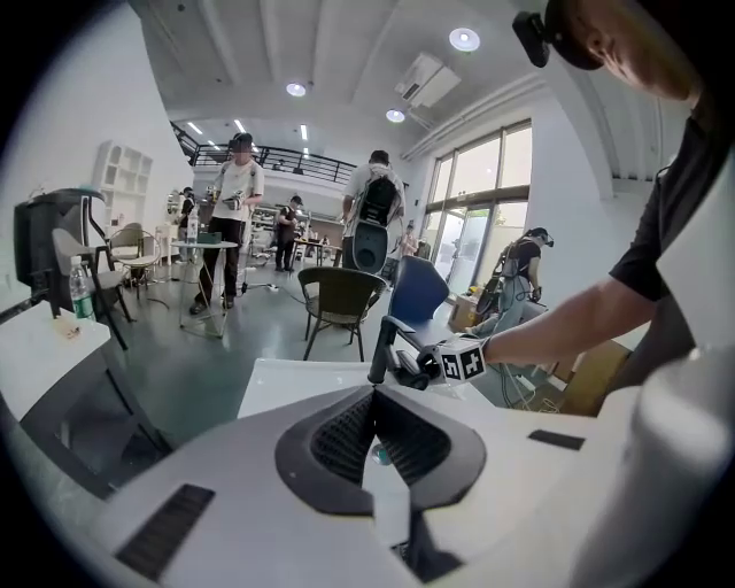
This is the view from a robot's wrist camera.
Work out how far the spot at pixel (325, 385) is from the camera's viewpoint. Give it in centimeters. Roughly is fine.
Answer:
38 cm
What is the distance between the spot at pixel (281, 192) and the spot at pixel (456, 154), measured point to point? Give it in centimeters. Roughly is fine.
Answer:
550 cm
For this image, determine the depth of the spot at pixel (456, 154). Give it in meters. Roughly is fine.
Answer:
3.83 m
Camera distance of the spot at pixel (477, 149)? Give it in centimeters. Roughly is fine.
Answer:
322 cm
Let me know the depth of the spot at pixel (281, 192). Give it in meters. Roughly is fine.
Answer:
4.88 m
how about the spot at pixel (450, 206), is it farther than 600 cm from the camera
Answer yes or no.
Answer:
no
